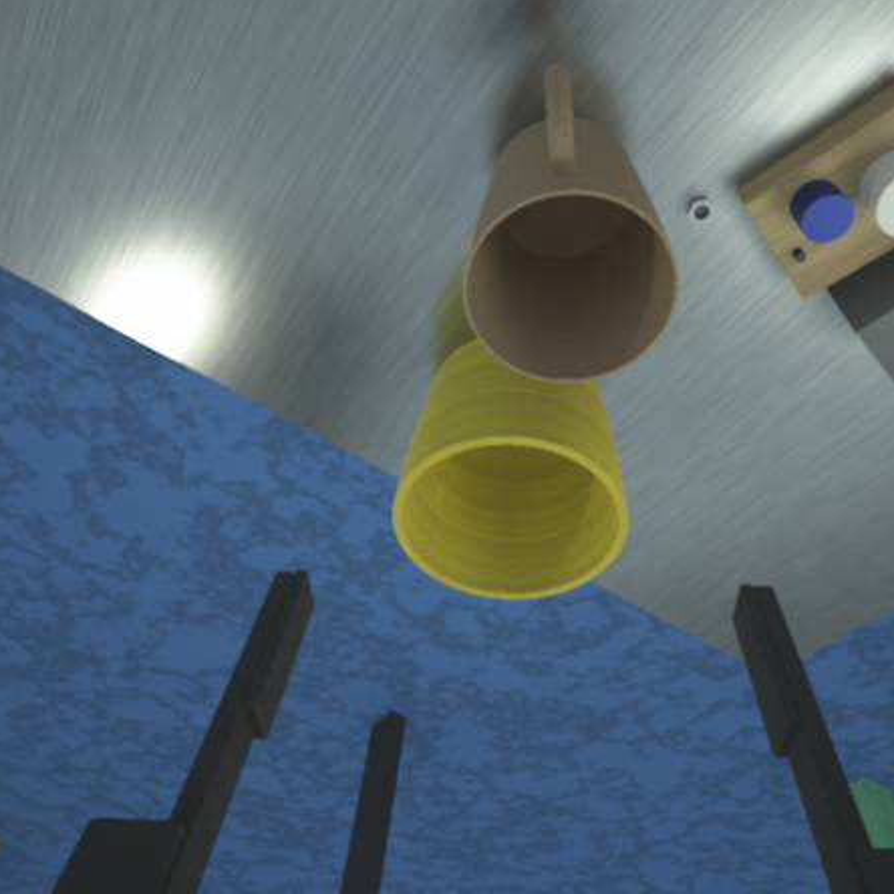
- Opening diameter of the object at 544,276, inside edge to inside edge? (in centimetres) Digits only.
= 8.4
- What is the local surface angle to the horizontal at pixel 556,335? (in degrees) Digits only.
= 88
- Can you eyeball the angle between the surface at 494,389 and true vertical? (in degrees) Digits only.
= 3
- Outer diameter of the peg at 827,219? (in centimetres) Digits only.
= 2.4
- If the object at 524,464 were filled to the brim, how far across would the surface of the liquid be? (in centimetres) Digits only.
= 11.5
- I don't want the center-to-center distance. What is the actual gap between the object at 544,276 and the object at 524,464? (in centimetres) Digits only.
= 3.8
